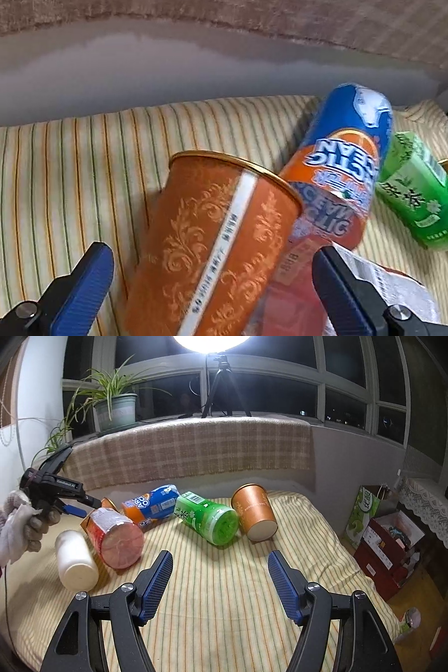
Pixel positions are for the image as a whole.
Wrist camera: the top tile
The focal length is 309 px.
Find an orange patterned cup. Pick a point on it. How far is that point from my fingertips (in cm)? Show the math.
Where the fingertips would meet: at (208, 248), depth ≈ 13.1 cm
Orange patterned cup: at (208, 257), depth ≈ 11.4 cm
Forward = object depth - fingertip depth = 11.4 - 13.1 = -1.7 cm
Right of the fingertips ≈ 0.0 cm
Down from the fingertips ≈ -0.1 cm
Straight-line distance = sqrt(forward^2 + right^2 + down^2) = sqrt((-1.7)^2 + 0.0^2 + (-0.1)^2) = 1.7 cm
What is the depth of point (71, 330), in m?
0.071
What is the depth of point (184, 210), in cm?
12.3
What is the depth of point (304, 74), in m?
0.254
